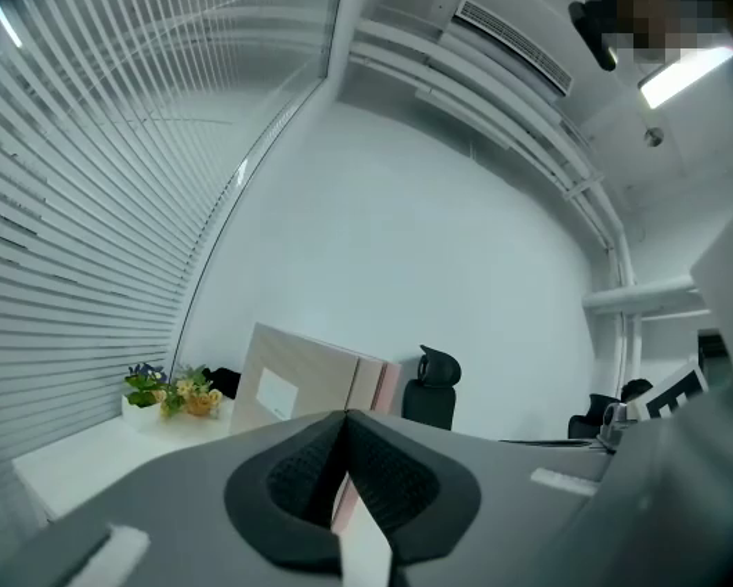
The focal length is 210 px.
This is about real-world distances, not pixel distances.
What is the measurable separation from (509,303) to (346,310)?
1.109 metres

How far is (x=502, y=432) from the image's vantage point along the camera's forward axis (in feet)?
3.563

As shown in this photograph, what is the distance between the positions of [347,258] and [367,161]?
2.189 ft

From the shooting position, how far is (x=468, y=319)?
45.12 inches

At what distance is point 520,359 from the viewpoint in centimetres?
122.4

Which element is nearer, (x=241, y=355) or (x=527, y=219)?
(x=241, y=355)

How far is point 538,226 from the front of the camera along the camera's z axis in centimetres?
159.1

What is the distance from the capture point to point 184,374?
436 mm

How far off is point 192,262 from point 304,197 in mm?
656

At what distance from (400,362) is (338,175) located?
1060 millimetres

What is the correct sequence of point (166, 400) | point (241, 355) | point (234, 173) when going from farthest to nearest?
point (241, 355) → point (234, 173) → point (166, 400)

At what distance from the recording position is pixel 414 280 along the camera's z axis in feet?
3.581

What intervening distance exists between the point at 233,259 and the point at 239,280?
106mm

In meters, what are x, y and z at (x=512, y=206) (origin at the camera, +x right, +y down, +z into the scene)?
(1.220, -0.730, 1.510)

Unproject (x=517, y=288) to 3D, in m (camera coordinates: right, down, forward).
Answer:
(1.082, -0.046, 1.329)

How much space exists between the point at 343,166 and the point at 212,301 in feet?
3.277

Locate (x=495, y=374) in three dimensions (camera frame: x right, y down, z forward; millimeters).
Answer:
(809, 489, 1137)

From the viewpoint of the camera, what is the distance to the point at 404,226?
1.144m

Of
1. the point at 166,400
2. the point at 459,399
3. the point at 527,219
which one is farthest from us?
the point at 527,219

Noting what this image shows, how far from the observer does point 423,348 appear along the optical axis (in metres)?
0.845

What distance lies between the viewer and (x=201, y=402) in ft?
1.386

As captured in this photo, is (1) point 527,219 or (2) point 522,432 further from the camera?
(1) point 527,219

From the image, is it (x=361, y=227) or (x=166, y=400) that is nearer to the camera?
(x=166, y=400)
